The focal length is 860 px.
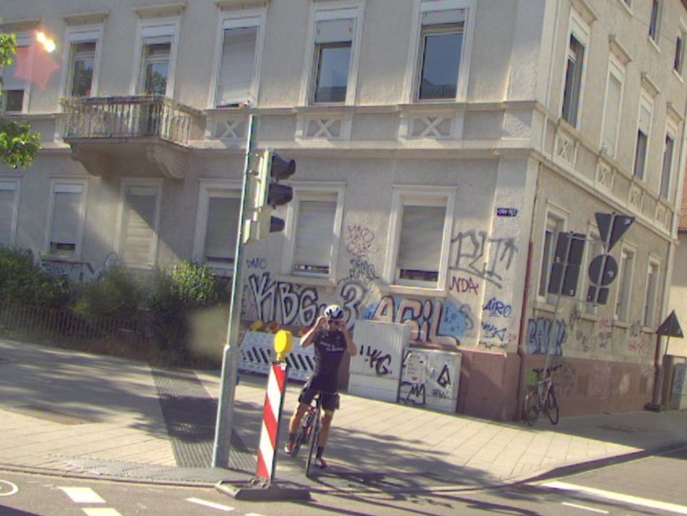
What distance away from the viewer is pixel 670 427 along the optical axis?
21.2 metres

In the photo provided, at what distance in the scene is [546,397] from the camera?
1722cm

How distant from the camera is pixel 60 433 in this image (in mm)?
9338

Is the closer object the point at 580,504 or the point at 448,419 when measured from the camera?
the point at 580,504

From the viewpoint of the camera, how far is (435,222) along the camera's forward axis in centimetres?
1810

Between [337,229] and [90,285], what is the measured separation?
607cm

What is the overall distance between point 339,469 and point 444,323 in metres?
8.29

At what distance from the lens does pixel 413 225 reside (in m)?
18.3

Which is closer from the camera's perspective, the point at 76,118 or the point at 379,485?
the point at 379,485

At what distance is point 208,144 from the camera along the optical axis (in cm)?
2085

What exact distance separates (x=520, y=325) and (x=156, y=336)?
7.94m

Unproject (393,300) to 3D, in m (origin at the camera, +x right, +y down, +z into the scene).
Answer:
(1.03, 0.87, 18.15)

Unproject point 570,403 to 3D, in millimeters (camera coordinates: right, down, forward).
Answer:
(5264, 3247, 20055)

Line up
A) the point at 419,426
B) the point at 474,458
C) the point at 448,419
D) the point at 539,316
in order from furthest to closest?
the point at 539,316 > the point at 448,419 > the point at 419,426 > the point at 474,458

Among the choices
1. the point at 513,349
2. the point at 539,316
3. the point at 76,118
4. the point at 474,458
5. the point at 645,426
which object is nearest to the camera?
the point at 474,458

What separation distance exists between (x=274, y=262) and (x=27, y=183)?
8505 millimetres

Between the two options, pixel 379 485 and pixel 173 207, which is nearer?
pixel 379 485

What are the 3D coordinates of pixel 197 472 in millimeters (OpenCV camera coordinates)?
(-1433, 2027, 8311)

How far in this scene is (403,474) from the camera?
9.80 metres

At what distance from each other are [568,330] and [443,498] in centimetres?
1177

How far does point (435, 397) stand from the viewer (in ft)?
55.7

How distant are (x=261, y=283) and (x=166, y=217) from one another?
3.27 m

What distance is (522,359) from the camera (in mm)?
17280
